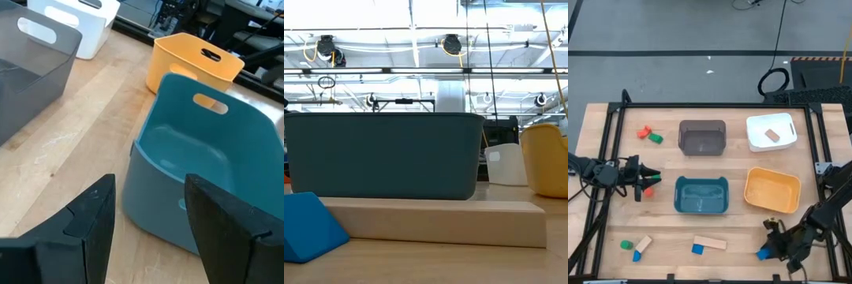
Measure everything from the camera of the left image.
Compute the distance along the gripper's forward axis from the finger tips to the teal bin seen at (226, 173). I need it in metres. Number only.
0.200
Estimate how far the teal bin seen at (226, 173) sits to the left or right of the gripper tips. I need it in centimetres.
right 12.0
